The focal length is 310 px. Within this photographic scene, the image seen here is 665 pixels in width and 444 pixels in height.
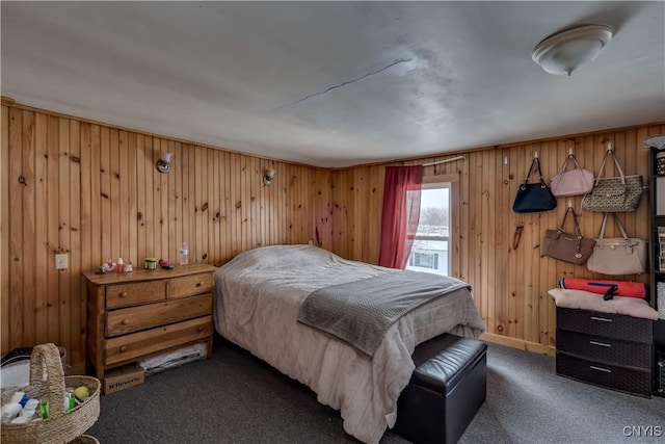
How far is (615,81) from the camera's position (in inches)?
69.0

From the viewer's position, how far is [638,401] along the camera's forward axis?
2197 mm

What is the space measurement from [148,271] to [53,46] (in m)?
1.79

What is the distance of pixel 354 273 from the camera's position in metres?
3.04

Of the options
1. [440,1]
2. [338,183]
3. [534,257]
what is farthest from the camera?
[338,183]

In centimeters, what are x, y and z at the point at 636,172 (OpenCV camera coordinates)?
(256, -42, 258)

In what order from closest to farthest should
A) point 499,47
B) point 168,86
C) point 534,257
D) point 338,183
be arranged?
point 499,47, point 168,86, point 534,257, point 338,183

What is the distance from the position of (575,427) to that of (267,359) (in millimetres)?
2118

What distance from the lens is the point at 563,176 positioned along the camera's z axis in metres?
2.86

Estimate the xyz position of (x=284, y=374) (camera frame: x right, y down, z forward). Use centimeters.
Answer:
(-39, 124, 249)

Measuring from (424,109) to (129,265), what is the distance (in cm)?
272

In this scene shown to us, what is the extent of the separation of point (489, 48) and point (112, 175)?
9.79 feet

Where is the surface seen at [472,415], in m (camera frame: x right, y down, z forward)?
(0.91, 1.26, 1.99)

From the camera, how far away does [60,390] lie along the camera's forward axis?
4.39ft

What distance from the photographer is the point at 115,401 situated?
2162 mm

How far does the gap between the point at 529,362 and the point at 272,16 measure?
3.36m

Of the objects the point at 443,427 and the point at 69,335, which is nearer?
the point at 443,427

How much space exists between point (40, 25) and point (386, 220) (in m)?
3.50

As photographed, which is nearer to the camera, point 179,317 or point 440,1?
point 440,1

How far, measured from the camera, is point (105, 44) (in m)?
1.41

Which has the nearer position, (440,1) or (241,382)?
(440,1)

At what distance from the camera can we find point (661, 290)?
2.30 metres

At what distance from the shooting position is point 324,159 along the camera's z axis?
4062mm
